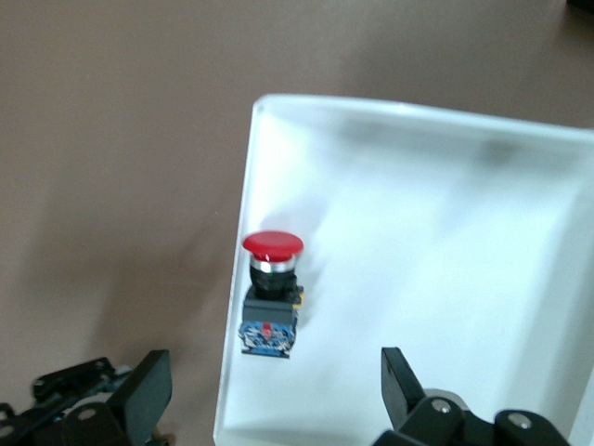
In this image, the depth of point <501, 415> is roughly 9.9 centimetres.
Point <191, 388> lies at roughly 43.3 centimetres from the camera.
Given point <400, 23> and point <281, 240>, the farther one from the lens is point <400, 23>.
